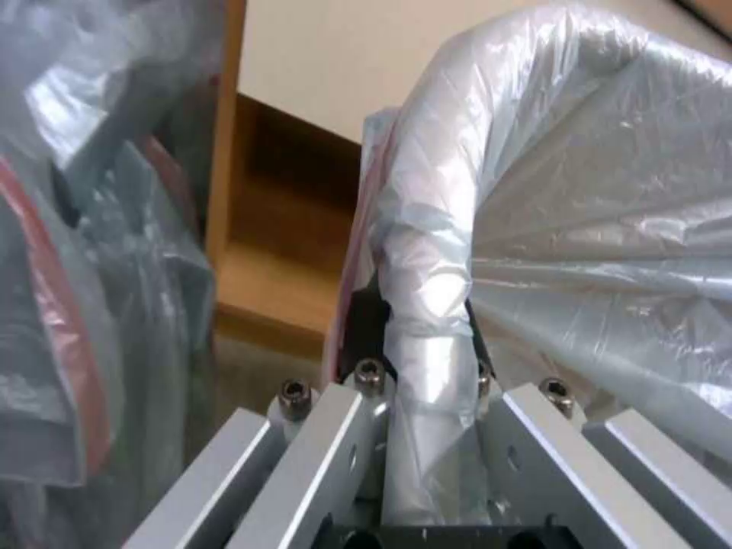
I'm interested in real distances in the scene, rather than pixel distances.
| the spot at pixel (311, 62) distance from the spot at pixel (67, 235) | 0.17 meters |
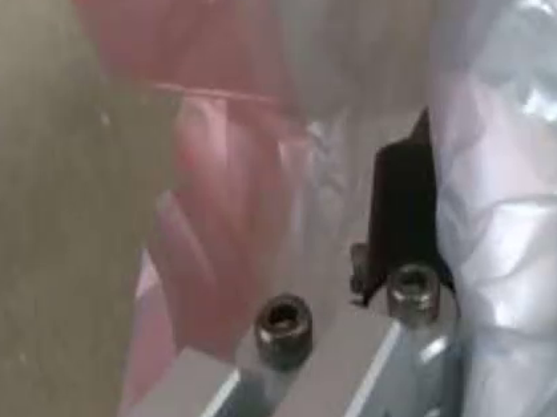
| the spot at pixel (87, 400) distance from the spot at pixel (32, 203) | 0.08 meters |
